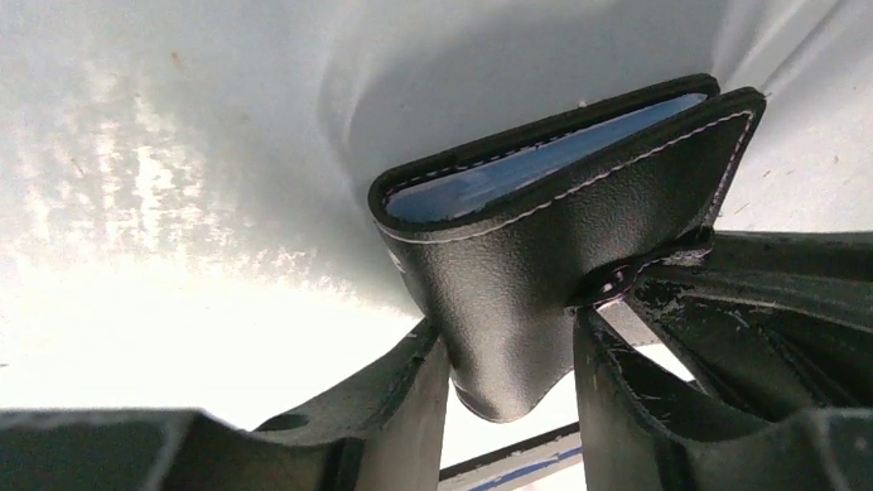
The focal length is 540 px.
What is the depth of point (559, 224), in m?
0.103
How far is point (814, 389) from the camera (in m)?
0.124
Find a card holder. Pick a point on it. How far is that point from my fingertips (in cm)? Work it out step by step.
Where the fingertips would meet: pixel (512, 319), depth ≈ 14.9 cm
Card holder: pixel (573, 230), depth ≈ 10.8 cm
Ahead = object depth − fingertip depth = 10.8 − 14.9 = -4.1 cm
Right of the fingertips ≈ 1.2 cm
Down from the fingertips ≈ -2.3 cm
Distance = √(ahead² + right² + down²) = √((-4.1)² + 1.2² + (-2.3)²) = 4.9 cm
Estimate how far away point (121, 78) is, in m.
0.062
